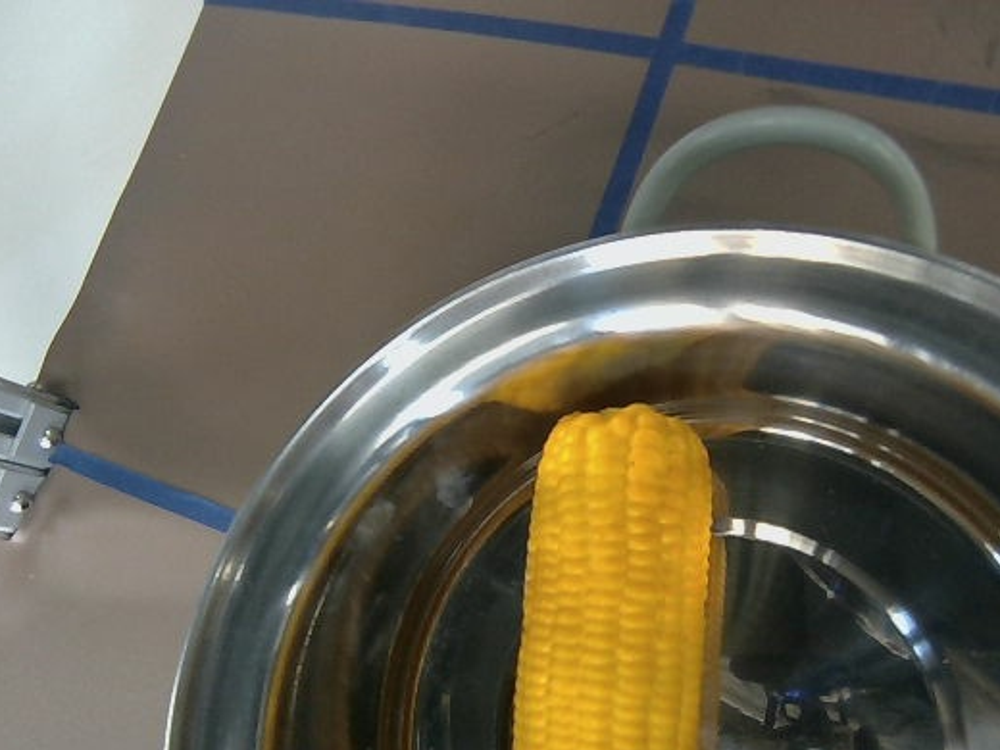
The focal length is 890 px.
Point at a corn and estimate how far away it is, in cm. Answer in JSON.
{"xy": [620, 529], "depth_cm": 23.1}
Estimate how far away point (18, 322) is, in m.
0.435
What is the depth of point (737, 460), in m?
0.261
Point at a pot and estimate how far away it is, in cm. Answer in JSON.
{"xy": [910, 424], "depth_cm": 22.0}
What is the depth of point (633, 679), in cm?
21.6
